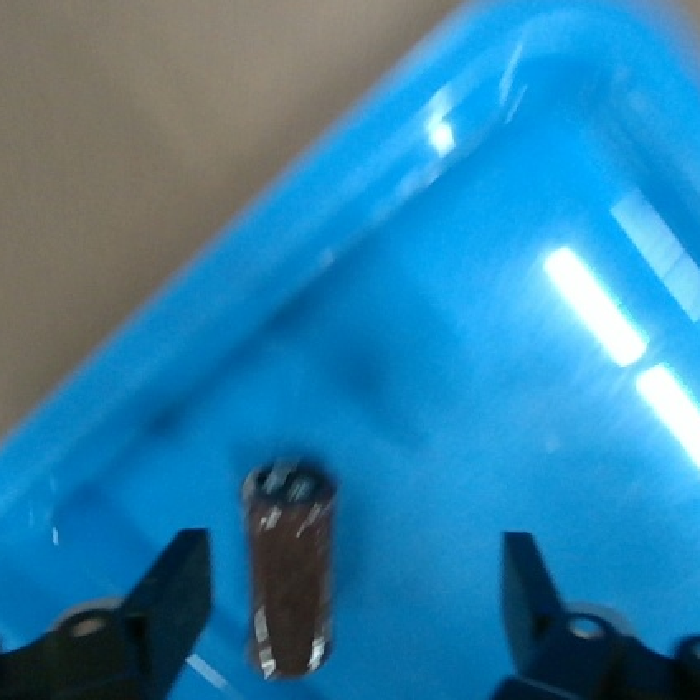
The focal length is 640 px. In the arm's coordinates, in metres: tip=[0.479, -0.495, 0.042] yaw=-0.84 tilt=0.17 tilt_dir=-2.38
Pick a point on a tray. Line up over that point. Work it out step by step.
Tray: at (522, 380)
Spot straight below the gripper: (361, 497)
Error right in the image ≈ 0.051 m
Error up in the image ≈ 0.039 m
Image right, in the arm's axes = (cos(yaw), sin(yaw)) = (cos(-0.84), sin(-0.84)) = (0.667, -0.745)
Image up, in the arm's axes = (-sin(yaw), cos(yaw)) = (0.745, 0.667)
Move = error right · image right + error up · image up = 0.051 · (0.667, -0.745) + 0.039 · (0.745, 0.667) = (0.063, -0.012) m
Target = tip + move = (0.479, -0.495) + (0.063, -0.012) = (0.542, -0.507) m
Length of the move = √(0.063² + (-0.012)²) = 0.064 m
Lined up already (within 0.02 m)? 0.064 ≥ 0.02, so no
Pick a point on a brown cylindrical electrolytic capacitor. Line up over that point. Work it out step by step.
Brown cylindrical electrolytic capacitor: at (291, 570)
Spot straight below the gripper: (361, 497)
Error right in the image ≈ -0.019 m
Error up in the image ≈ -0.010 m
Image right, in the arm's axes = (cos(yaw), sin(yaw)) = (cos(-0.84), sin(-0.84)) = (0.667, -0.745)
Image up, in the arm's axes = (-sin(yaw), cos(yaw)) = (0.745, 0.667)
Move = error right · image right + error up · image up = -0.019 · (0.667, -0.745) + (-0.010) · (0.745, 0.667) = (-0.020, 0.007) m
Target = tip + move = (0.479, -0.495) + (-0.020, 0.007) = (0.459, -0.488) m
Length of the move = √((-0.020)² + 0.007²) = 0.021 m
Lined up already (within 0.02 m)? 0.021 ≥ 0.02, so no
